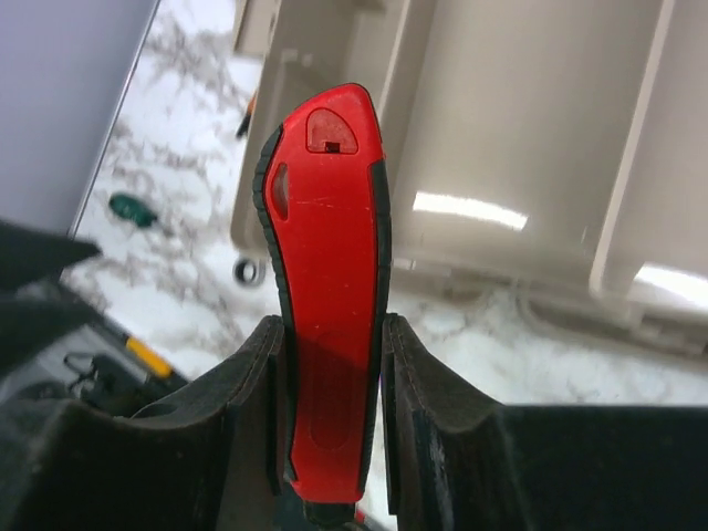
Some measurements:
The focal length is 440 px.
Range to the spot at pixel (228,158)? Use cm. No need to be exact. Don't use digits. Fifty centimetres
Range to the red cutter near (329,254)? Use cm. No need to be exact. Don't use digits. Twelve centimetres
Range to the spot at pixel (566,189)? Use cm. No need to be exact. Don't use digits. Twenty-four centimetres
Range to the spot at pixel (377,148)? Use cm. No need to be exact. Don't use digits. Eleven centimetres
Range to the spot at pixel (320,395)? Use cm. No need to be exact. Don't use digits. Fourteen centimetres
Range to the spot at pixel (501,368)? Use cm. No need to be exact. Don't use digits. Thirty-seven centimetres
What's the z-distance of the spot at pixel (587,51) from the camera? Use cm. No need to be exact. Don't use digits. Twenty-three centimetres
